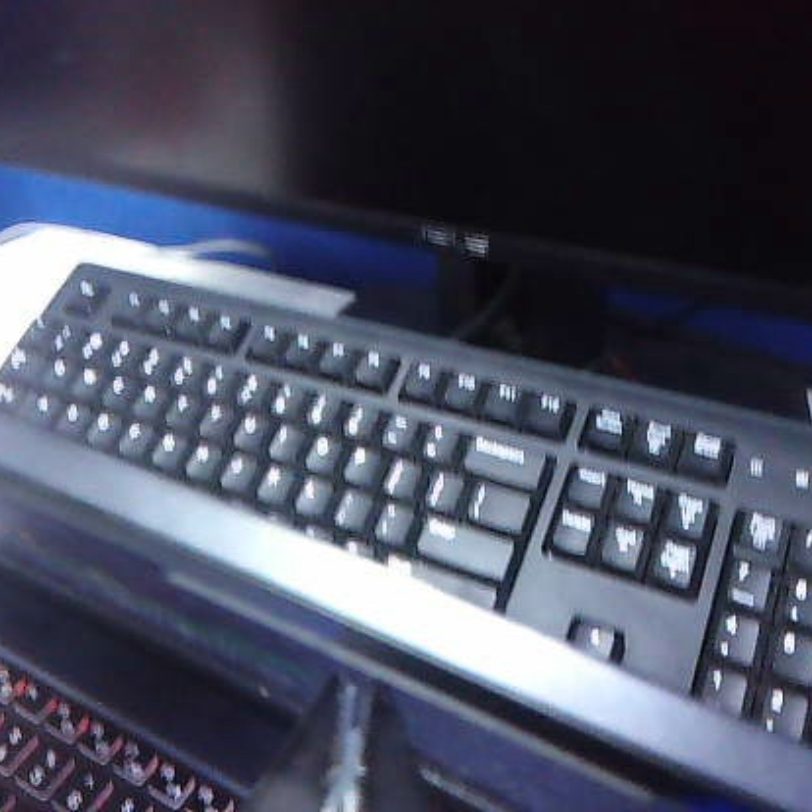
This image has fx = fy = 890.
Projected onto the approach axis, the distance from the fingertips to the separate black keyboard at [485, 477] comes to 8.5 in.
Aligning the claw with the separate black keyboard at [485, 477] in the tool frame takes 0.9 in to the right and 6.1 in down.
